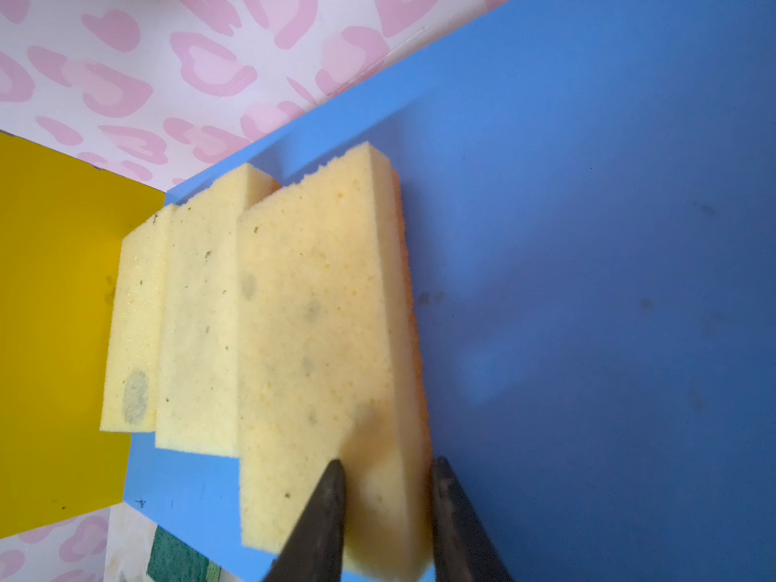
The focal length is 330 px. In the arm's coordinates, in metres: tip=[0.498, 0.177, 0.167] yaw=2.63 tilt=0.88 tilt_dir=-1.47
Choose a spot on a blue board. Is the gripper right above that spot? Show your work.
Blue board: pixel (631, 253)
Going straight down, the gripper lands at: (383, 478)
Gap right in the image ≈ 0.065 m
Gap up in the image ≈ 0.055 m
Image right, in the arm's axes = (cos(yaw), sin(yaw)) = (cos(2.63), sin(2.63)) = (-0.872, 0.490)
Image up, in the arm's axes = (-sin(yaw), cos(yaw)) = (-0.490, -0.872)
Move = gap right × image right + gap up × image up = 0.065 × (-0.872, 0.490) + 0.055 × (-0.490, -0.872) = (-0.084, -0.016) m
Goal = tip + move = (0.498, 0.177) + (-0.084, -0.016) = (0.414, 0.161) m
Distance to move = √((-0.084)² + (-0.016)²) = 0.086 m
Lined up (within 0.02 m)? 0.086 ≥ 0.02, so no
